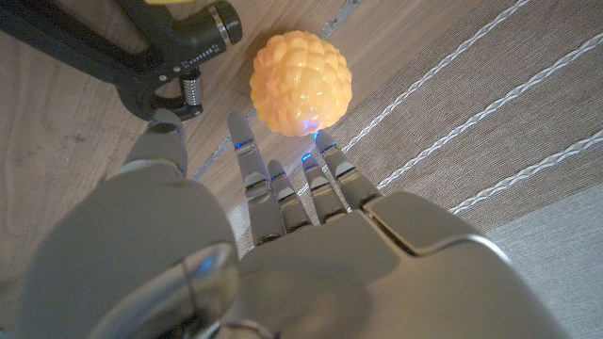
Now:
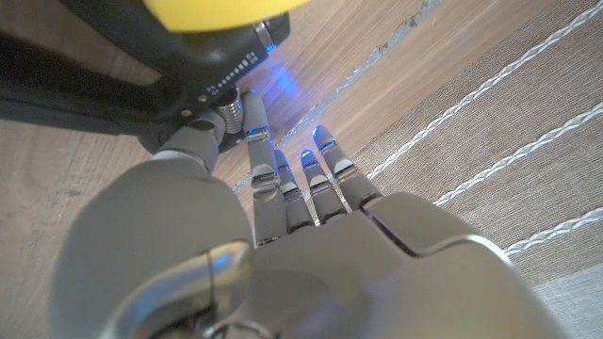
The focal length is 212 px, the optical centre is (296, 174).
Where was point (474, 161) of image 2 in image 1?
[433, 130]
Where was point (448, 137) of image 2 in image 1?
[413, 109]
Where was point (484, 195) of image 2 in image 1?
[441, 160]
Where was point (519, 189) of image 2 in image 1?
[469, 154]
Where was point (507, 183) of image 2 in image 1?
[459, 148]
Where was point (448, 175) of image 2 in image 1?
[412, 144]
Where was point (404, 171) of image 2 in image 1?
[375, 143]
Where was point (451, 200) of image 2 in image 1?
[414, 166]
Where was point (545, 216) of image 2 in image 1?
[489, 175]
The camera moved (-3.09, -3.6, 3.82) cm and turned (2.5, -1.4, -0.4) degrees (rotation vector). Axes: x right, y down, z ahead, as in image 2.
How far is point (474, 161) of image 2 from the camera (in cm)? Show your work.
In image 1: (433, 130)
Lens distortion: small
With the camera's turn undone = (433, 130) rotated by (-2.5, 1.4, 0.4) degrees = (440, 140)
Shift in x = 440 - 474 = -34 px
Pixels from centre = 440 - 296 = 144 px
Depth = (focal length * move right - pixels from centre * move ahead) / shift = (212 * (-3.09) - 144 * 3.82) / (-34) = (-655.08 - 550.08) / (-34) = -1205.16 / (-34) = 35.4 cm
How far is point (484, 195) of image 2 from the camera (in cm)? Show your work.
In image 1: (441, 160)
Lens distortion: small
With the camera's turn undone = (441, 160) rotated by (-2.5, 1.4, 0.4) degrees = (449, 170)
Shift in x = 449 - 484 = -35 px
Pixels from centre = 449 - 296 = 153 px
Depth = (focal length * move right - pixels from centre * move ahead) / shift = (212 * (-3.09) - 153 * 3.82) / (-35) = (-655.08 - 584.46) / (-35) = -1239.54 / (-35) = 35.4 cm
